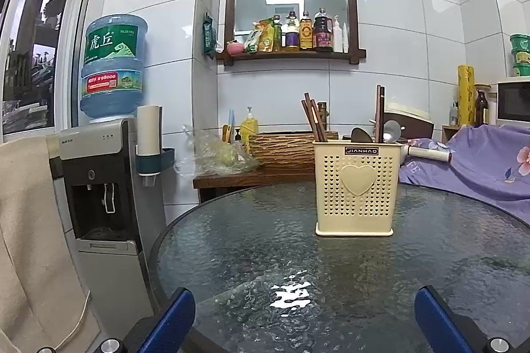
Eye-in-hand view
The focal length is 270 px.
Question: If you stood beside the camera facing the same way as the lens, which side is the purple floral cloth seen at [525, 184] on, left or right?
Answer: right

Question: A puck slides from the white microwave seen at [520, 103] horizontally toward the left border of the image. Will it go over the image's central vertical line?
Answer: yes

